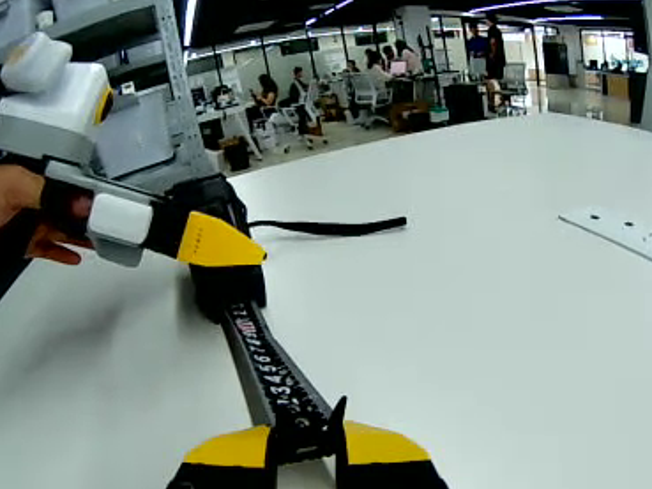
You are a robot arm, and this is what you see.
Which of pixel [409, 168] and pixel [294, 64] is the camera farther from?
(A) pixel [294, 64]
(B) pixel [409, 168]
Answer: A
Let me know whether pixel [582, 39] is farther from the camera than 190 centimetres.
(A) Yes
(B) No
Answer: A
Pixel [234, 76] is less than 270 centimetres from camera, true?
(A) Yes
(B) No
Answer: B
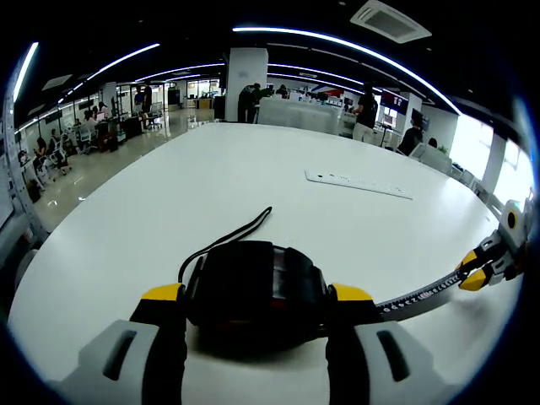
Which of pixel [145, 245] and pixel [134, 87] is the camera farther from?
(A) pixel [134, 87]
(B) pixel [145, 245]
Answer: A
Let me know whether pixel [272, 61] is farther from the camera than 270 centimetres.
(A) Yes
(B) No
Answer: A
Pixel [382, 140] is less than 100 centimetres from camera, true?
(A) Yes
(B) No
Answer: B
